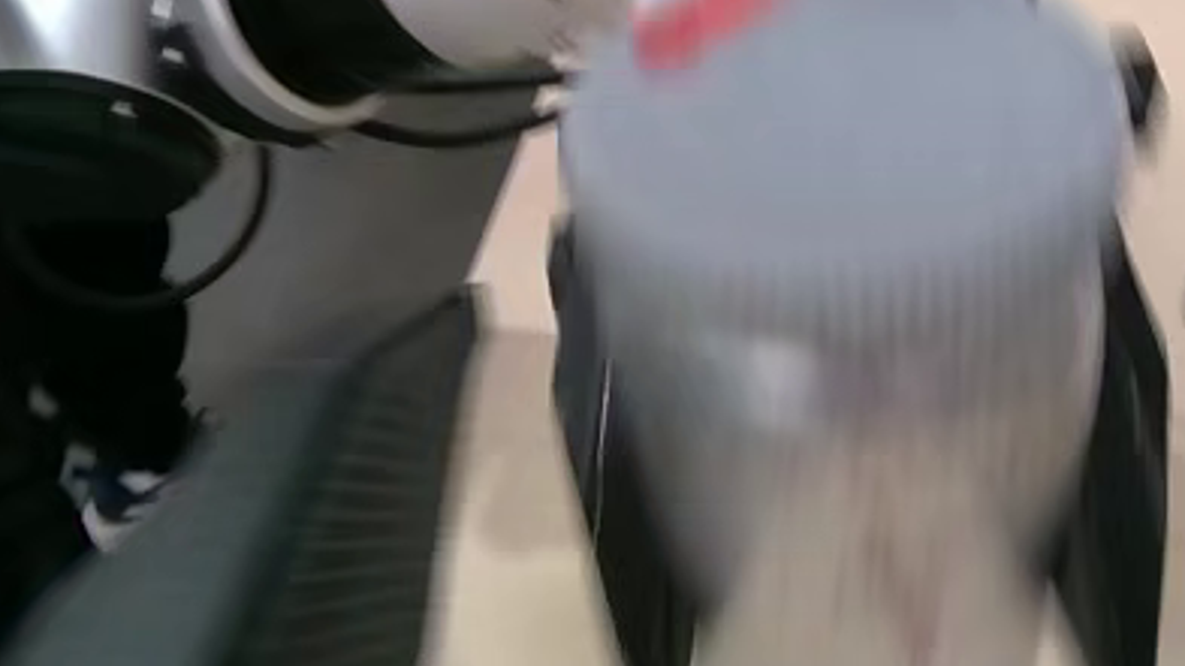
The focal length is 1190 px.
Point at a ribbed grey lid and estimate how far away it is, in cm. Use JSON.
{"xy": [881, 155], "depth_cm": 8.3}
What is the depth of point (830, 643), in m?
0.10
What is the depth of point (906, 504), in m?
0.09
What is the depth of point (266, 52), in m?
0.26
